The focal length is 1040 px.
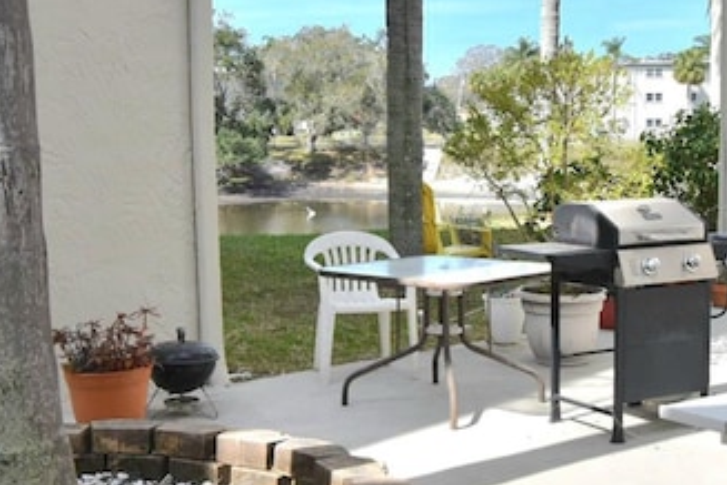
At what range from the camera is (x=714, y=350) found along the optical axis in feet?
18.6

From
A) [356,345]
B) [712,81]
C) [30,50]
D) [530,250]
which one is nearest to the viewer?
[30,50]

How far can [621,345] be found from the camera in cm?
401

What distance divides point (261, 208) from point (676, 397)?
1943 cm

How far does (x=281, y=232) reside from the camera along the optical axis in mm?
17700

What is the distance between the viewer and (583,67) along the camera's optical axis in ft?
23.1

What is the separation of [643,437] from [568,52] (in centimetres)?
375

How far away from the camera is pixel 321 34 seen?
31.4m

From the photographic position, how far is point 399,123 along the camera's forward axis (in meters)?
7.51

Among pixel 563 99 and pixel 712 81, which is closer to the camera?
pixel 563 99

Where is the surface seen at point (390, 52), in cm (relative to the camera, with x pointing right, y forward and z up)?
(19, 752, 138)

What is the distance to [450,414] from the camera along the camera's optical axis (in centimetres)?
441

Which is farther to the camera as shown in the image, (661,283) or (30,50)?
(661,283)

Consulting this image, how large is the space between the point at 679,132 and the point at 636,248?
5092 mm

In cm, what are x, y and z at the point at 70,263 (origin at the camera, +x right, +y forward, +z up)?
(-127, 450, -9)

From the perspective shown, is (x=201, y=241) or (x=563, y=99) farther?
(x=563, y=99)

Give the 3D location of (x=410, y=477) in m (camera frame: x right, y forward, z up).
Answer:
(0.16, 3.63, -0.81)

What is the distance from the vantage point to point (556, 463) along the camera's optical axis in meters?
3.74

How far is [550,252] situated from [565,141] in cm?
341

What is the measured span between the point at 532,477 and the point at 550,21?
10.5m

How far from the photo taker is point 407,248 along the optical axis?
7368mm

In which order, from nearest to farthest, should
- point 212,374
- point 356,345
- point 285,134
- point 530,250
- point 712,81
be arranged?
point 530,250 → point 212,374 → point 356,345 → point 712,81 → point 285,134

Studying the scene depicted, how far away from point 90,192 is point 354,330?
3.13 metres
